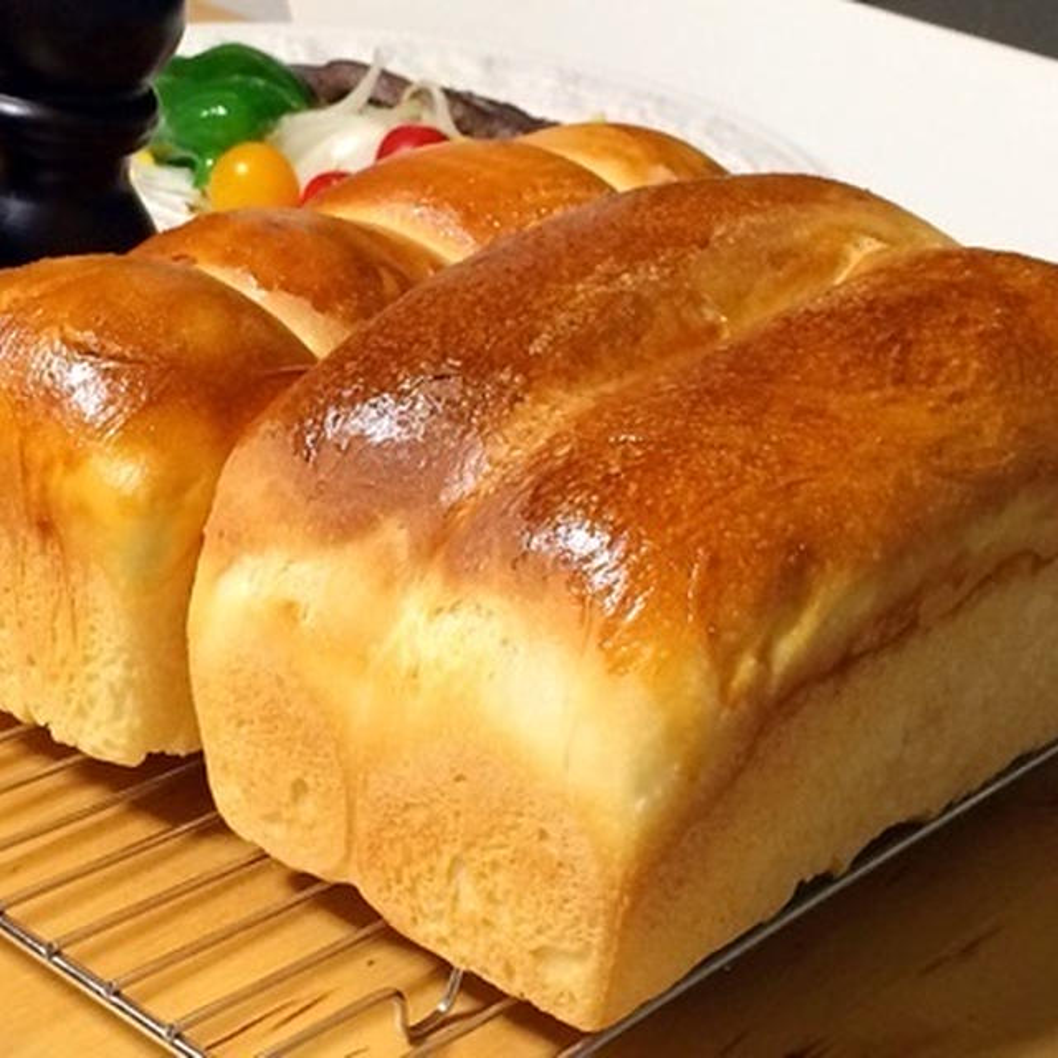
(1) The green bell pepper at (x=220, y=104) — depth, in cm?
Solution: 125.5 cm
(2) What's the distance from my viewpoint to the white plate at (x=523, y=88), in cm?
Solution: 129.0 cm
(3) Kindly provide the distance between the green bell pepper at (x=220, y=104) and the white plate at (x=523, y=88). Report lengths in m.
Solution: 0.118 m
